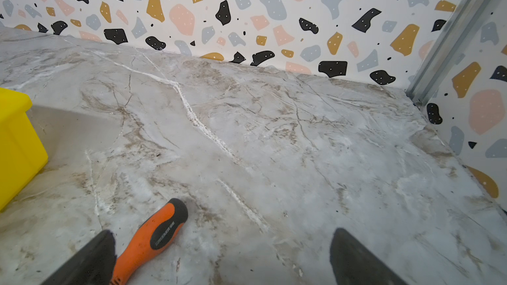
left/right shift for the handle at (x=152, y=243) = left 5.5cm
up-down alignment to the handle at (x=152, y=243), tool frame = down 6.8cm
gripper advance to level with the handle at (x=152, y=243) = 4.6cm
